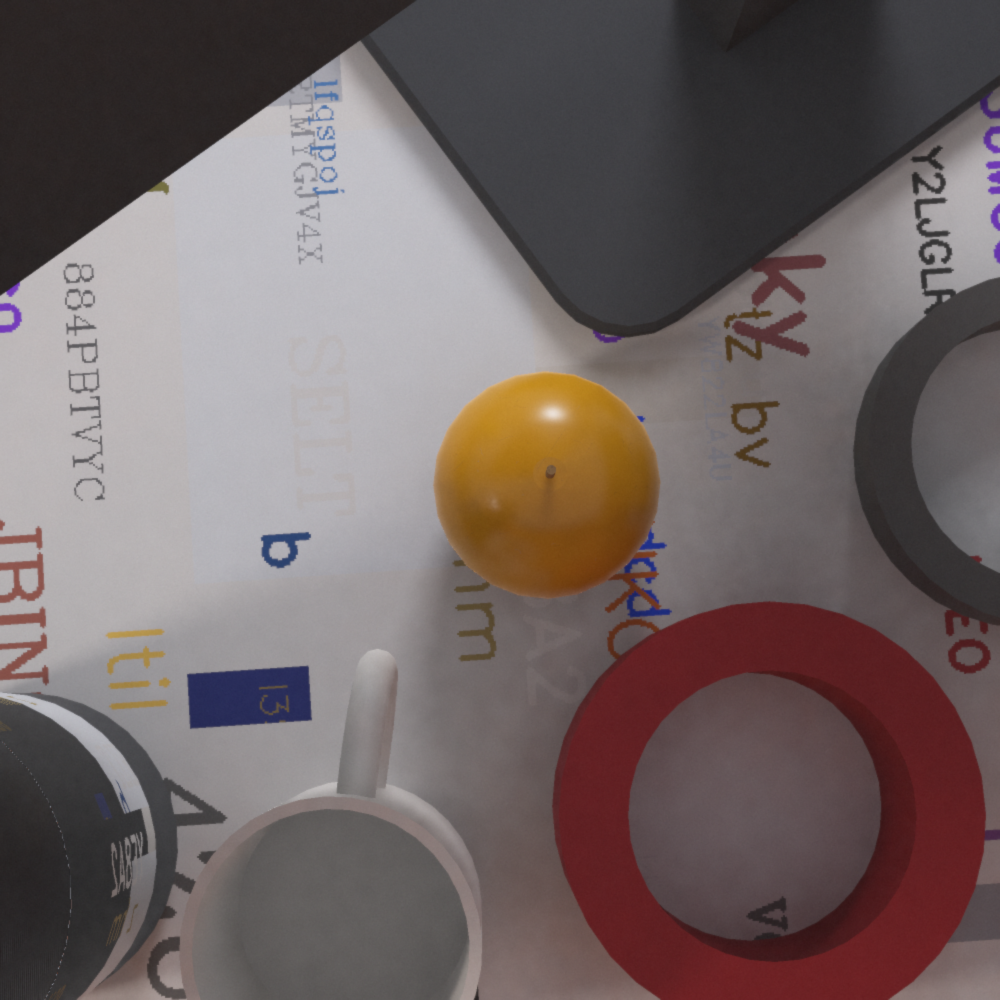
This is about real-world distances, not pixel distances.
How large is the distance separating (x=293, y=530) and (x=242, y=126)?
121 millimetres

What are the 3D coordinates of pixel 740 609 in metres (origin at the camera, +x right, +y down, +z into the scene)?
(0.064, 0.029, 0.549)

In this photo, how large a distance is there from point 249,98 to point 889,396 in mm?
216

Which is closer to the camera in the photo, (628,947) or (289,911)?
(628,947)

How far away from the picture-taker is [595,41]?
23.70 inches

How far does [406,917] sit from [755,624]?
0.132 meters

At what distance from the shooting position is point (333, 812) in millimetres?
586

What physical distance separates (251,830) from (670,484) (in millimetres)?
174

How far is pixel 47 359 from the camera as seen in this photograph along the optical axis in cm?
60.1

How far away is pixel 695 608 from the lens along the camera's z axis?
0.597m

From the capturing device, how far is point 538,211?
59.7 centimetres

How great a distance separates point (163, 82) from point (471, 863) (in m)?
0.249

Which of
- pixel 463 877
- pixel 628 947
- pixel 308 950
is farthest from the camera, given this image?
pixel 308 950

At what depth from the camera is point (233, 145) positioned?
1.995 ft

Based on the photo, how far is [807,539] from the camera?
59.9 cm

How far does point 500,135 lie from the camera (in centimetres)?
59.9

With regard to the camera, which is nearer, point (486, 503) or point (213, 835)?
point (486, 503)

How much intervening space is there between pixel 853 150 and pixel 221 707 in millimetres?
244

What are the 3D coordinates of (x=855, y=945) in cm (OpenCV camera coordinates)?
(9.3, 11.7, 54.0)

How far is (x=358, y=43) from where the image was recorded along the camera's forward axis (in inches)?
24.07

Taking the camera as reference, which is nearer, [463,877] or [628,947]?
[463,877]

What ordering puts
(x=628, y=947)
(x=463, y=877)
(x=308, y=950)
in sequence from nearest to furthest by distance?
(x=463, y=877), (x=628, y=947), (x=308, y=950)

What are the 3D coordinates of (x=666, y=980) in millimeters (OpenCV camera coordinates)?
(43, 125, 539)
